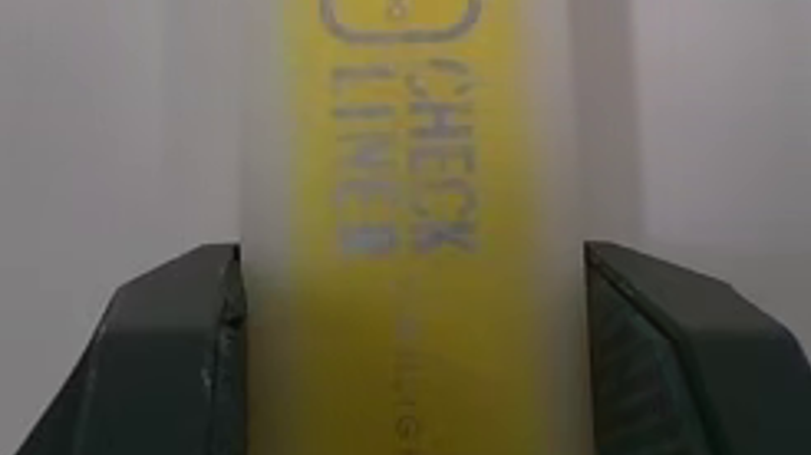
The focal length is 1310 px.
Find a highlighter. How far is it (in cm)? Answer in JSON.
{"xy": [423, 117], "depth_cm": 9.0}
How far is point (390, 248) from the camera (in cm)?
8.9
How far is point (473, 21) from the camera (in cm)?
9.2
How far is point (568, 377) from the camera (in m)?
0.088
